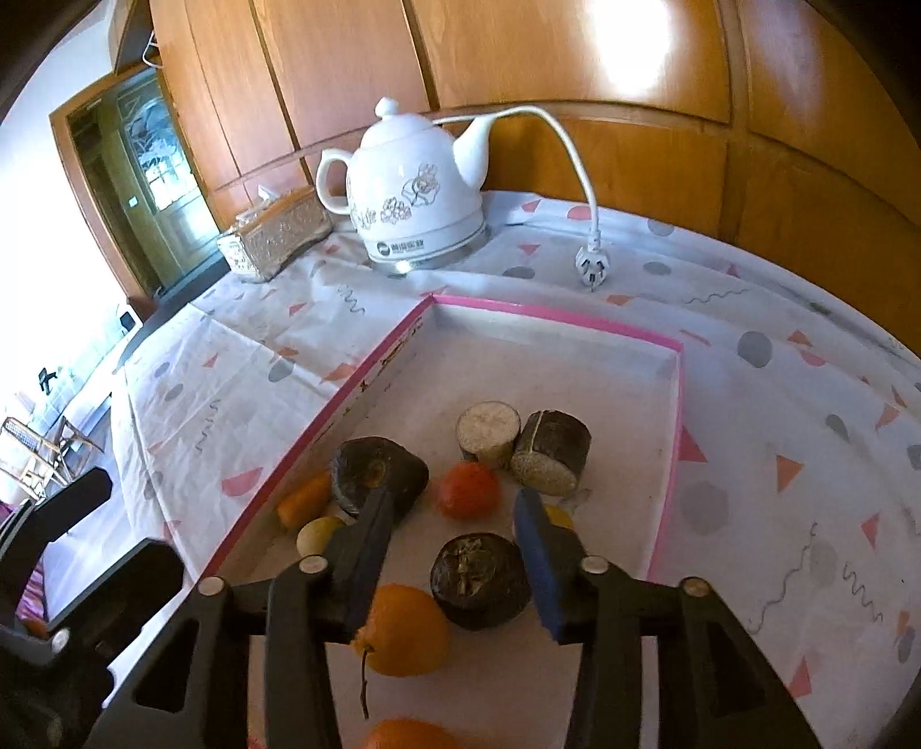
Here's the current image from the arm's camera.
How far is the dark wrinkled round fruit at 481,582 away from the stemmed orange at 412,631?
1.3 inches
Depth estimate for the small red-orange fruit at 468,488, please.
6.2 inches
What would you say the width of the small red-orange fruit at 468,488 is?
1.2 inches
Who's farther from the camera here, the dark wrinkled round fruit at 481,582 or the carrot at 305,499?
The carrot
